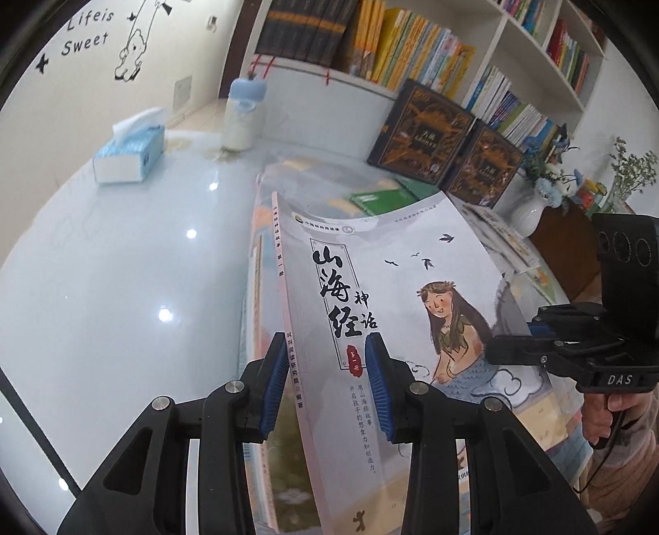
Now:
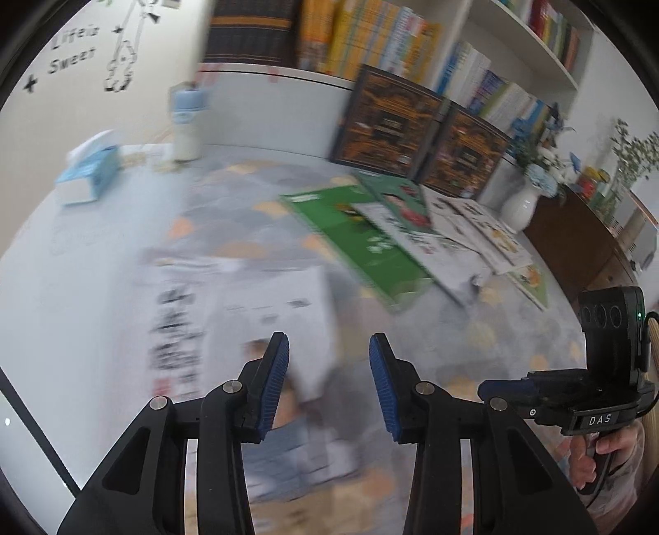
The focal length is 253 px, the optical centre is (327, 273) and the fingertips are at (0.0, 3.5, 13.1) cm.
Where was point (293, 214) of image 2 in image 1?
[364, 211]
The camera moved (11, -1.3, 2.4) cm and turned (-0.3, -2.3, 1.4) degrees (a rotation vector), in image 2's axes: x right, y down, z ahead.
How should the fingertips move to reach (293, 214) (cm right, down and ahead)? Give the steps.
Match in image 1: (364, 211)
Lens distortion: small
Corrected for the turn = (364, 211) rotated by (0.3, 2.3, -1.4) degrees = (373, 208)
Disparity in x = 373 - 293 = 80 px
Pixels from centre = 373 - 327 = 46 px
Depth = (focal length * move right - pixels from centre * move ahead) / disparity = (253 * 11 - 46 * 2.4) / 80 = (2783 - 110.4) / 80 = 2672.6 / 80 = 33.4 cm
Right of the camera: about -4.5 cm
Down from the camera: about -8.1 cm
From the fingertips = (right, down, depth) - fingertips = (-4.5, -8.1, 33.4) - (0.0, 3.5, 13.1) = (-4.5, -11.6, 20.3) cm
Between the fingers? no
